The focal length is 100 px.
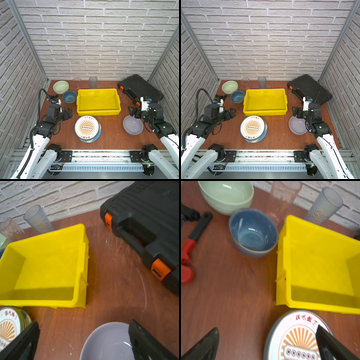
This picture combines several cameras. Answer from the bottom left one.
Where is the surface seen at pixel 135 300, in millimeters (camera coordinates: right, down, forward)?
(123, 76, 277)

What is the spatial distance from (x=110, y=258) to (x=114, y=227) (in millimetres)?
97

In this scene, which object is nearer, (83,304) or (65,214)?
(83,304)

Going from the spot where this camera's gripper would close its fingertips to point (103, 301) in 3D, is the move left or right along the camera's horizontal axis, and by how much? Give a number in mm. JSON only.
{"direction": "right", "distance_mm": 47}

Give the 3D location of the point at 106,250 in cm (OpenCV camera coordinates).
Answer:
(6.1, -6.9, 37.3)

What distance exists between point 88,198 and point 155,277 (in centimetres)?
44.6

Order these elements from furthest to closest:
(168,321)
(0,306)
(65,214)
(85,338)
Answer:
(65,214) > (0,306) > (85,338) > (168,321)

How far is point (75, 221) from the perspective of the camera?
503 mm

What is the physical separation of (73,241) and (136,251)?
0.230 metres

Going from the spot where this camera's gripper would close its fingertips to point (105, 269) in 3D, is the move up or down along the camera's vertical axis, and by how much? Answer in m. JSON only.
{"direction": "up", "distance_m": 0.052}

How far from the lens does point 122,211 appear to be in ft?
1.045

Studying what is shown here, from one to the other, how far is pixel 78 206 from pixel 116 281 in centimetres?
43.3

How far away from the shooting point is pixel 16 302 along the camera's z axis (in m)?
0.275

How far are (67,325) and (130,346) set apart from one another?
0.561 feet

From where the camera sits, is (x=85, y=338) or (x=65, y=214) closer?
(x=85, y=338)

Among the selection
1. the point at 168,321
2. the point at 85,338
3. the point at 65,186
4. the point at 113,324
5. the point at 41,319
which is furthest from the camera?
the point at 65,186

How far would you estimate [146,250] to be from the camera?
252 mm

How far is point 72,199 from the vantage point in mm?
501

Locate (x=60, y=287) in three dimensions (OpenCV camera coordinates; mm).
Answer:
(-108, 57, 362)

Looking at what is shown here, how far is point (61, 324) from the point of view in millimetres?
310

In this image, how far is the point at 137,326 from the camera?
83mm

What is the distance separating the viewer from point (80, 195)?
0.481 meters

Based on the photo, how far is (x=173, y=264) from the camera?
0.698 feet

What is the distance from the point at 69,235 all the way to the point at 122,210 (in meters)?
0.192

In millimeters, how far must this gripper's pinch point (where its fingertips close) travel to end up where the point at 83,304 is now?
196

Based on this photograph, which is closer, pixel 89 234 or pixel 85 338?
pixel 85 338

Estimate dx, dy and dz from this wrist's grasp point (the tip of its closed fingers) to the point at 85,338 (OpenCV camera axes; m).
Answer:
(-0.006, 0.124, 0.182)
